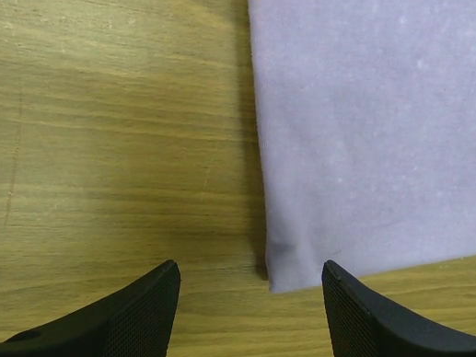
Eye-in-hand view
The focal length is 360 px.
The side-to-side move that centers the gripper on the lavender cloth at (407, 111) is 74 mm right.
